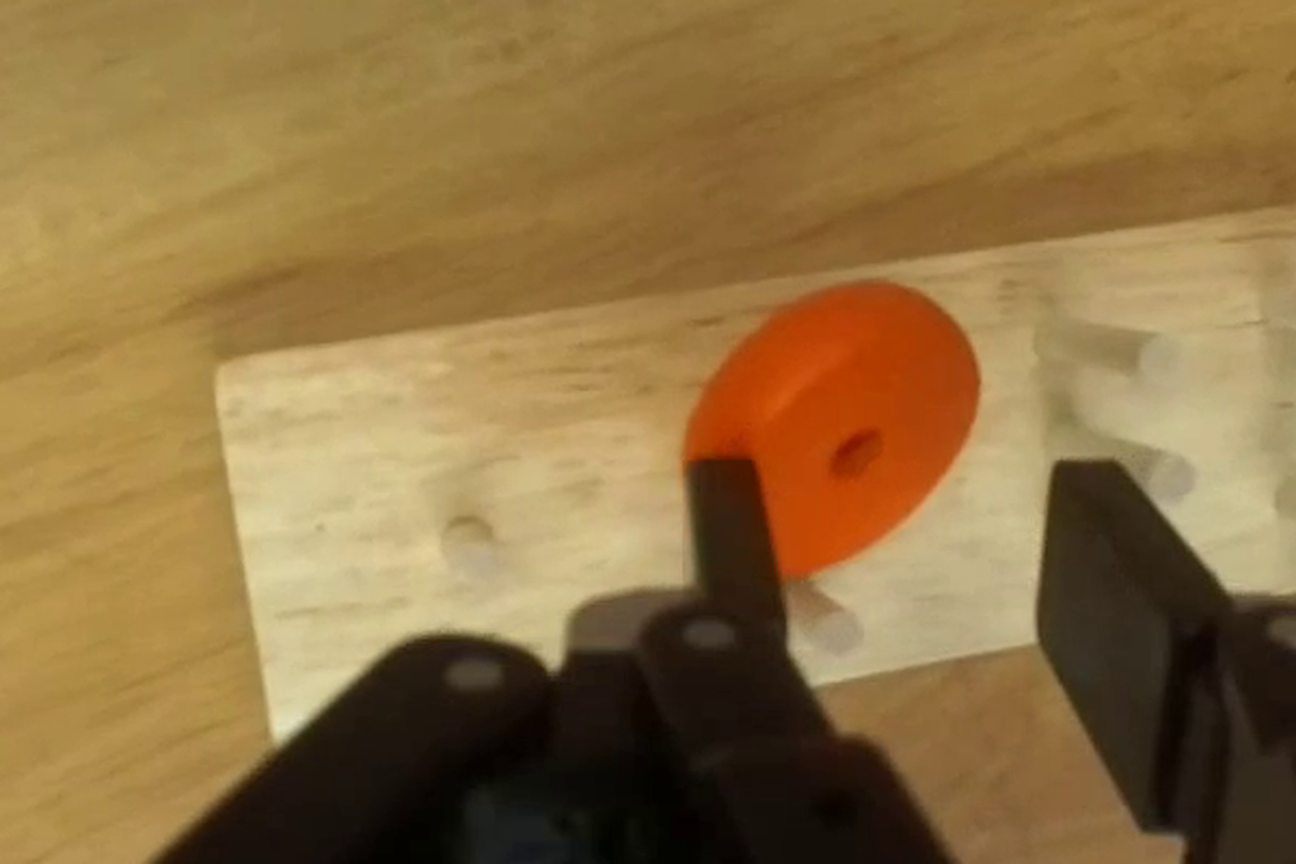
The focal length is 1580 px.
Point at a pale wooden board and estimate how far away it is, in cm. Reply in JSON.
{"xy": [502, 420], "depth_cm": 19.7}
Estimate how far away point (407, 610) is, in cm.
19.6
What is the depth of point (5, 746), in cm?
19.9
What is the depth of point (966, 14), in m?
0.214
